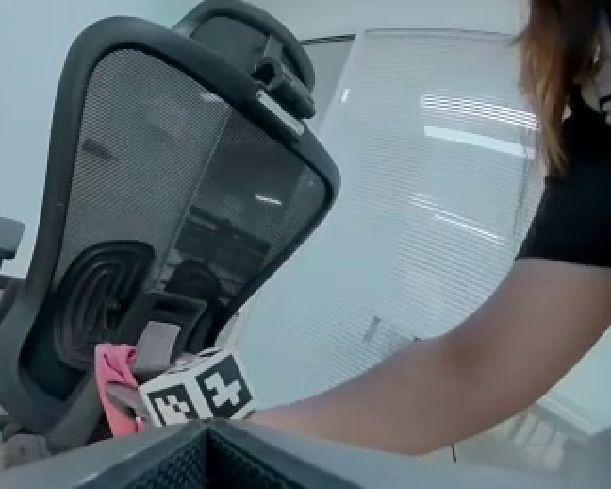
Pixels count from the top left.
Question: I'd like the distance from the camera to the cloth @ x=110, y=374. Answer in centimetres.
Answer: That's 27cm.

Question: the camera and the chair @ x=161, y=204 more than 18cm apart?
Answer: Yes.

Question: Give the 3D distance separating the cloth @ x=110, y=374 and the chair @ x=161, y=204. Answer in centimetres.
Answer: About 26cm, straight-line.

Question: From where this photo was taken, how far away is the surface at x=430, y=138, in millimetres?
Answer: 1405mm.

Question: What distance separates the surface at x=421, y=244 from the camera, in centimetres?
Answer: 130cm or so.

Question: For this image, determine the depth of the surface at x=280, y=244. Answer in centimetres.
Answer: Its depth is about 58cm.

